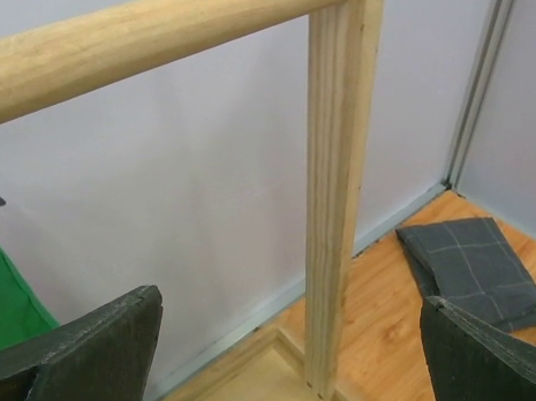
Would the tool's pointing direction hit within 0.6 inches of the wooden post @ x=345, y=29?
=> Nope.
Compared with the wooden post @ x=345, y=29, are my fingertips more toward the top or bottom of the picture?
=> Bottom.
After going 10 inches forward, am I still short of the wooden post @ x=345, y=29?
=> Nope.
